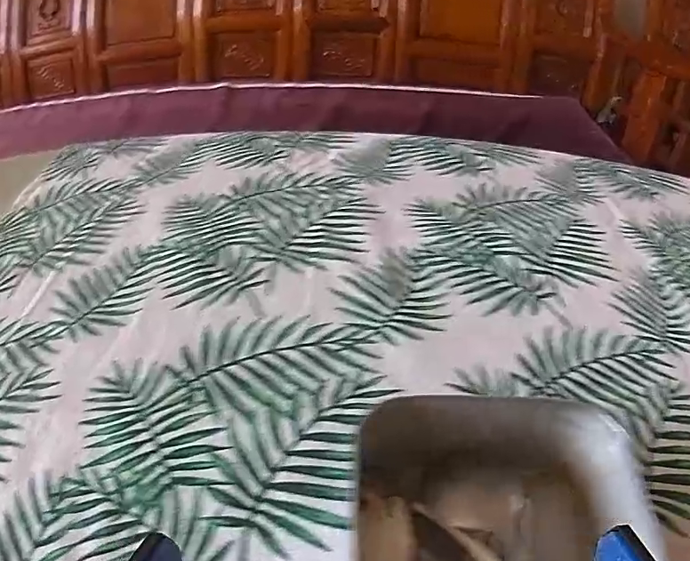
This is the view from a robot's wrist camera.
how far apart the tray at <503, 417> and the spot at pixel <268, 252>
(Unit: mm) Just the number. 233
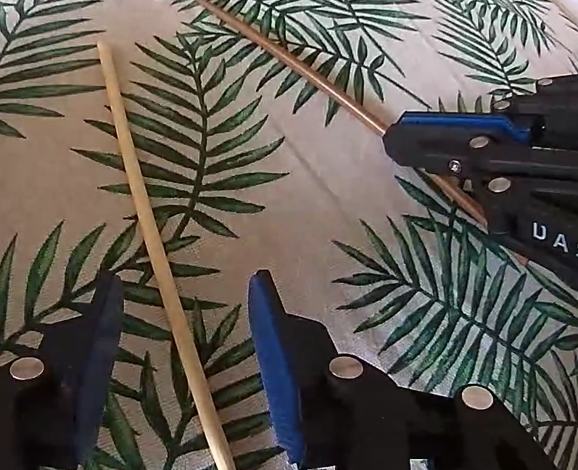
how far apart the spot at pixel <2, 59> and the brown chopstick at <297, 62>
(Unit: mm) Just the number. 143
